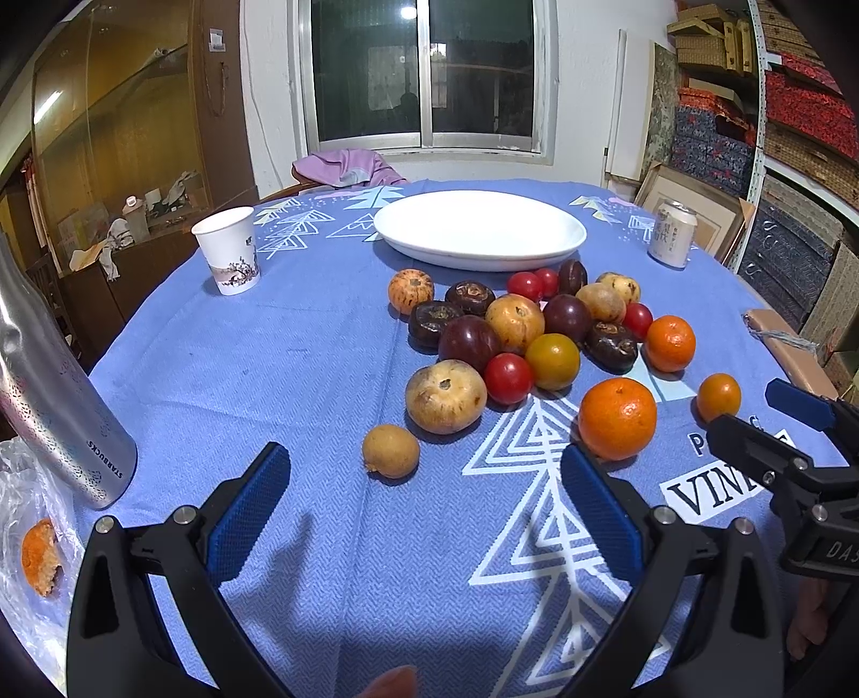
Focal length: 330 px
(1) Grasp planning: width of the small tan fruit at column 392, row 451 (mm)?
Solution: 29 mm
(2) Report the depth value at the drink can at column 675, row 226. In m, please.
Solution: 0.328 m
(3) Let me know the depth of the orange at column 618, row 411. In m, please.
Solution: 0.147 m
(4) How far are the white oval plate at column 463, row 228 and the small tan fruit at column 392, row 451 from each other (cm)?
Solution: 33.8 cm
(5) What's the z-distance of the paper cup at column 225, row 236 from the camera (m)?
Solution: 0.274 m
